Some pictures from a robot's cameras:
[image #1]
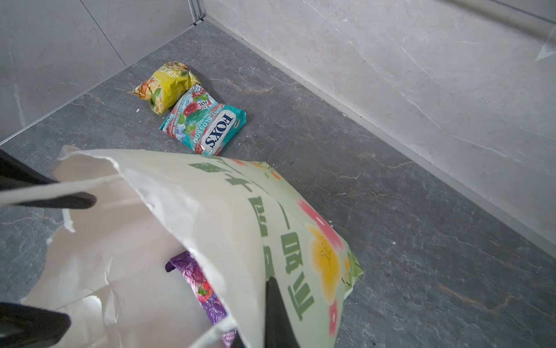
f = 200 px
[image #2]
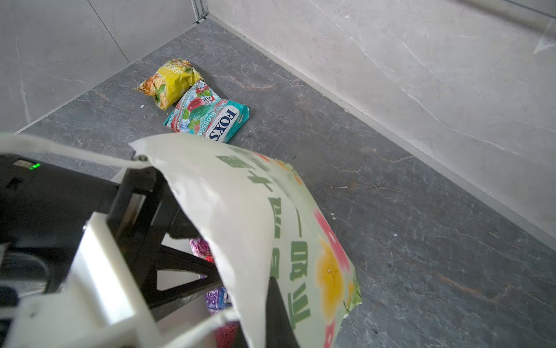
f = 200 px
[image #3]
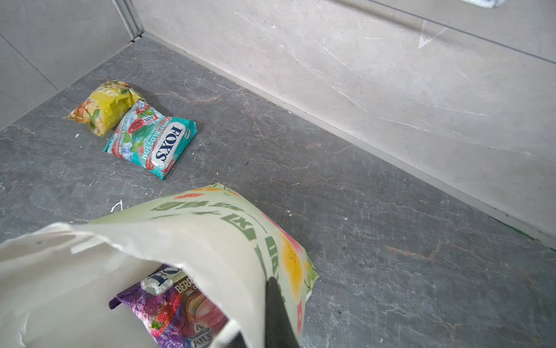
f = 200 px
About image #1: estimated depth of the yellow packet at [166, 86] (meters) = 0.417
